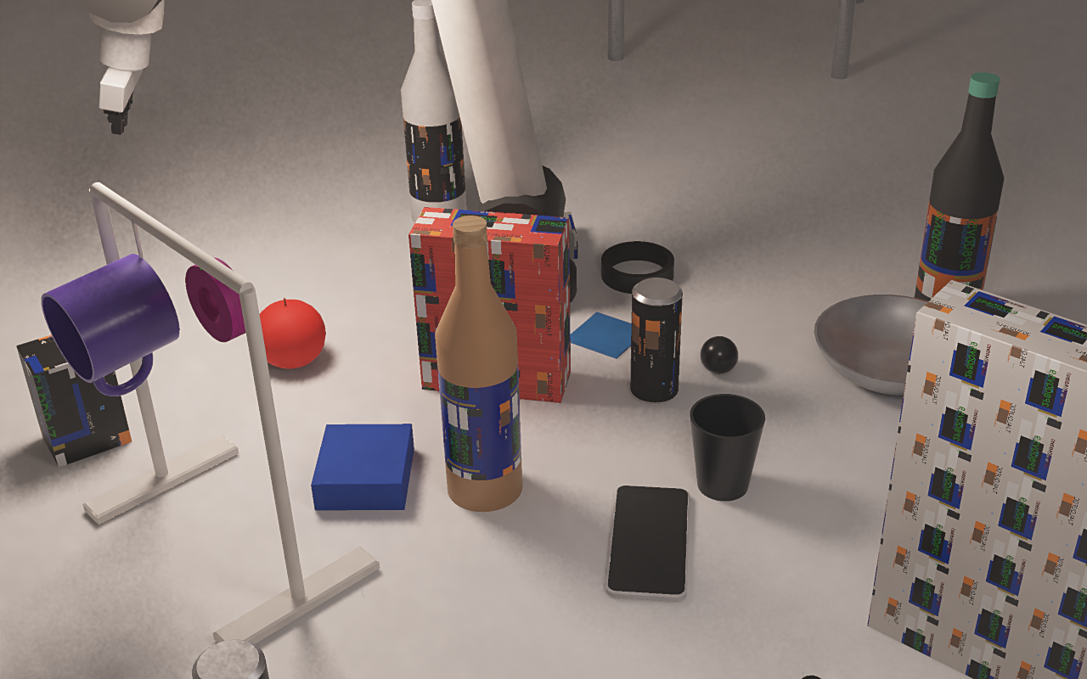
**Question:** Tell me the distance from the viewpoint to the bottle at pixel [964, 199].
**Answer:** I'd say 1.47 metres.

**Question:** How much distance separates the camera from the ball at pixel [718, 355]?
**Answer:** 1.47 metres, roughly.

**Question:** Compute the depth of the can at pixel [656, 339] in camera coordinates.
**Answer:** Roughly 1.40 metres.

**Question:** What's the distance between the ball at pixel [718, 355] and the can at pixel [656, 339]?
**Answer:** Just about 0.10 metres.

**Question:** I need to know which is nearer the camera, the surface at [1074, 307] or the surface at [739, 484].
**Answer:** That's the surface at [739, 484].

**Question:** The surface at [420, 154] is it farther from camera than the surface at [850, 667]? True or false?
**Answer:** true

